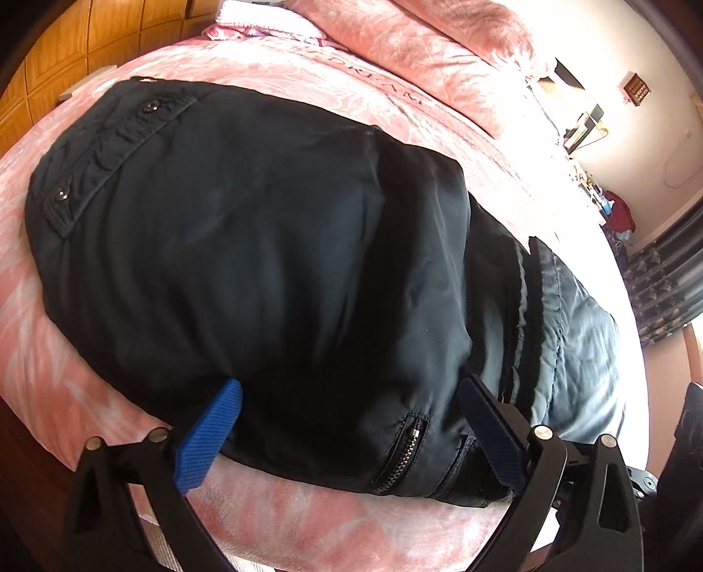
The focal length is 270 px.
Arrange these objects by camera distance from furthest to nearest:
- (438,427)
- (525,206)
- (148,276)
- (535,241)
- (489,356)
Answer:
1. (525,206)
2. (535,241)
3. (489,356)
4. (438,427)
5. (148,276)

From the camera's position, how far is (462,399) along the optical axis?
0.103m

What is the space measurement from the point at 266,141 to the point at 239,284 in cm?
8.9

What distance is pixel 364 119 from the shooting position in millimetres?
276

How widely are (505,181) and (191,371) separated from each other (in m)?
0.475

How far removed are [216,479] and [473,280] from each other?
18.6cm

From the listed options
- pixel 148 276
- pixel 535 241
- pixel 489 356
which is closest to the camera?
pixel 148 276

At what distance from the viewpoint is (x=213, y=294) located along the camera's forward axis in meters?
0.102

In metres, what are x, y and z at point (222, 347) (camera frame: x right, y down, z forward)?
(-0.053, 0.020, 0.100)

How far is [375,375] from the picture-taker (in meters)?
0.111

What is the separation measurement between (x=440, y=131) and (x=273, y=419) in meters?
0.436

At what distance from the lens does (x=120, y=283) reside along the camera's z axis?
8.7 cm

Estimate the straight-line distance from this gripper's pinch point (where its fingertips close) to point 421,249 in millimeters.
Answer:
70

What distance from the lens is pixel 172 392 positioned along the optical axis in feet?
0.298

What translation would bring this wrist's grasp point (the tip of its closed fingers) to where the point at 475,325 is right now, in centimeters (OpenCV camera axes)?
(7.4, -1.9, 1.8)

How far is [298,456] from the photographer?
0.097 meters

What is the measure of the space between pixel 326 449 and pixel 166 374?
7.4 cm

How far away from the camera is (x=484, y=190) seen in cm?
30.5

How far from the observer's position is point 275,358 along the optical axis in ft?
0.354

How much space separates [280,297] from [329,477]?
8.2 centimetres

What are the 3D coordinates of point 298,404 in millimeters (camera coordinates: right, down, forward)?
(-22, 43, 103)

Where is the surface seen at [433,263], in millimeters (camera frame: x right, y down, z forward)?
(42, -18, 133)

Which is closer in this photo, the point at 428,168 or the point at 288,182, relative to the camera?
the point at 288,182

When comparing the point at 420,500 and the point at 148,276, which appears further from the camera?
the point at 420,500

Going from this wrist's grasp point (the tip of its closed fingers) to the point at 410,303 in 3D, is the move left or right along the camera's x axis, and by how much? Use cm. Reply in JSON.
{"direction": "right", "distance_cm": 2.7}

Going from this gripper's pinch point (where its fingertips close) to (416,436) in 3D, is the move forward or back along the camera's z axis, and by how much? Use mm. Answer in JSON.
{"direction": "back", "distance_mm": 23}

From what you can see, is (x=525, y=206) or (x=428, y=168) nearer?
(x=428, y=168)
